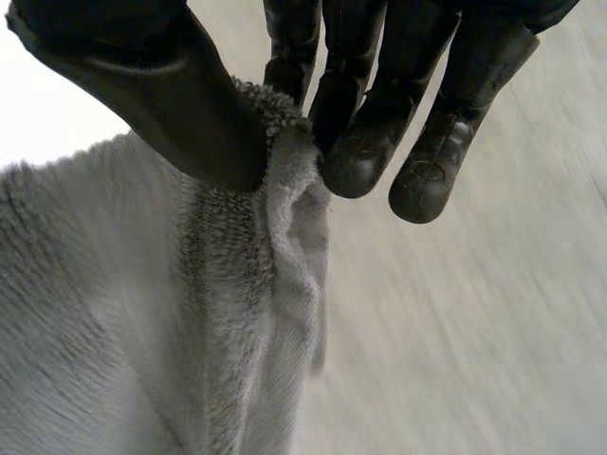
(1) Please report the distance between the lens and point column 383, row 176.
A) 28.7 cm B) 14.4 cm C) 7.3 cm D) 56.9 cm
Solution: D)
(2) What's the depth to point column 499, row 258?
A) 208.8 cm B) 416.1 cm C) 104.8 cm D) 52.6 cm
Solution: D)
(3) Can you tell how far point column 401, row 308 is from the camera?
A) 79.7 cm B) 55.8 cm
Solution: B)
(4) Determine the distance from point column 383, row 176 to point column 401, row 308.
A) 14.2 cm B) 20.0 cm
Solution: B)
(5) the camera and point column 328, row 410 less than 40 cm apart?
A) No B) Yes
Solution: A)
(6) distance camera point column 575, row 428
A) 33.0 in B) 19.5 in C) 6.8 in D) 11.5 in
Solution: B)
